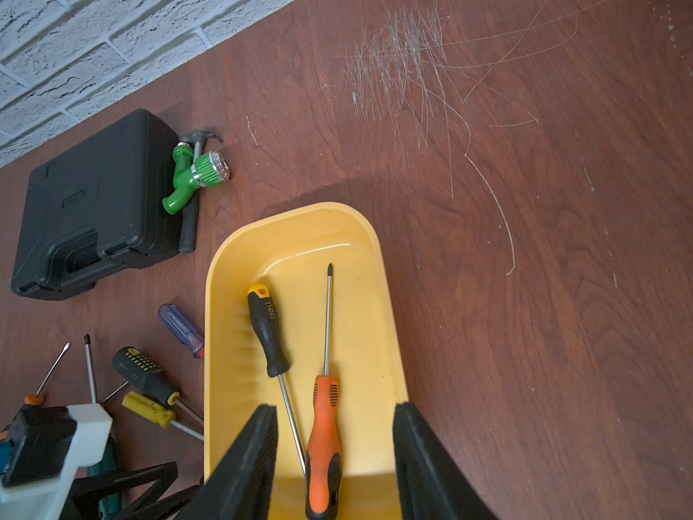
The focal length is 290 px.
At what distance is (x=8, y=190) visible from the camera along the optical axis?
56.3cm

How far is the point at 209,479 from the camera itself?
62 mm

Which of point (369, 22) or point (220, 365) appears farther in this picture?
point (369, 22)

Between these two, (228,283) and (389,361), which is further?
(228,283)

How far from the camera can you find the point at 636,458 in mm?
210

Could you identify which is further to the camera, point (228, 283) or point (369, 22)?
point (369, 22)

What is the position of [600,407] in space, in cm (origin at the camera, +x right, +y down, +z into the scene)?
(18.5, 10.1, 22.1)

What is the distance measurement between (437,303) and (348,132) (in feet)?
0.684

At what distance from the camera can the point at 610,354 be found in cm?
22.7

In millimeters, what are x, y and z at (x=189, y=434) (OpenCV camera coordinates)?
(-169, 175, 310)

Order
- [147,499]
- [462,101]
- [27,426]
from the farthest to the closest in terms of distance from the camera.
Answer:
[462,101]
[147,499]
[27,426]

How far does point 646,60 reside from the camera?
268 mm

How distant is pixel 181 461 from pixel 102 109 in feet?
1.916

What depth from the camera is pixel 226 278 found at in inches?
11.11

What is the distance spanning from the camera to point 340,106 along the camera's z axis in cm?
35.6

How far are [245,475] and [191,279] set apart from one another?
0.342 m

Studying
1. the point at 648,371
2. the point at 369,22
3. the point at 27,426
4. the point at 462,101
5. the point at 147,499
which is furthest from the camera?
the point at 369,22

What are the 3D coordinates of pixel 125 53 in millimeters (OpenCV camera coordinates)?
(-380, -331, 482)

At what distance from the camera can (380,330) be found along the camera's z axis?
0.273 meters

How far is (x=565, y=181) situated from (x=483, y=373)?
6.78 inches

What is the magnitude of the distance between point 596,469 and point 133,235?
46.3 centimetres

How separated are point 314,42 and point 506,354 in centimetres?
42.0

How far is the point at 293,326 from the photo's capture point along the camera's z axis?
0.981ft
